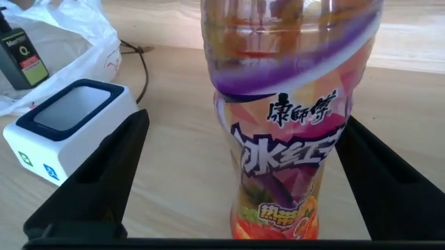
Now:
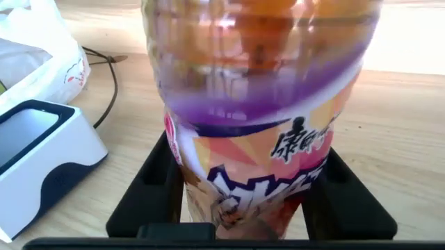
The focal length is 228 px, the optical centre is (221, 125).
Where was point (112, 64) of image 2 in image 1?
[142, 54]
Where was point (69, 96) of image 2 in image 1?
[105, 80]
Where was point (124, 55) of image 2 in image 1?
[150, 47]
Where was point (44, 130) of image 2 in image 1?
[100, 103]
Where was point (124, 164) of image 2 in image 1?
[162, 139]
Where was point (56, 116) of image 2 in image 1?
[108, 92]
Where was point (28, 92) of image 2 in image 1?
[74, 74]
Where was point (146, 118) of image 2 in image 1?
[177, 102]
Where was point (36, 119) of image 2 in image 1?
[90, 95]
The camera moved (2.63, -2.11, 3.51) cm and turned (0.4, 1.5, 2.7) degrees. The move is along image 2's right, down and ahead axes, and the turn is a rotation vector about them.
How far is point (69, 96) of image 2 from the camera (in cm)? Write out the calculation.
In image 1: (105, 80)
Lens distortion: small
With the camera's turn undone = (105, 80) rotated by (-0.4, -1.5, -2.7) degrees = (96, 87)
Parallax in x = 96 - 69 = 27 px
Pixels from centre = 96 - 221 = -125 px
Depth = (focal length * move right - pixels from centre * move ahead) / parallax = (228 * 2.63 - (-125) * 3.51) / 27 = (599.64 - (-438.75)) / 27 = 1038.39 / 27 = 38.5 cm
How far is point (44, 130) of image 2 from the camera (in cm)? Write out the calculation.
In image 1: (100, 103)
Lens distortion: small
With the camera's turn undone = (100, 103) rotated by (-0.4, -1.5, -2.7) degrees = (91, 110)
Parallax in x = 91 - 44 = 47 px
Pixels from centre = 91 - 221 = -130 px
Depth = (focal length * move right - pixels from centre * move ahead) / parallax = (228 * 2.63 - (-130) * 3.51) / 47 = (599.64 - (-456.3)) / 47 = 1055.94 / 47 = 22.5 cm
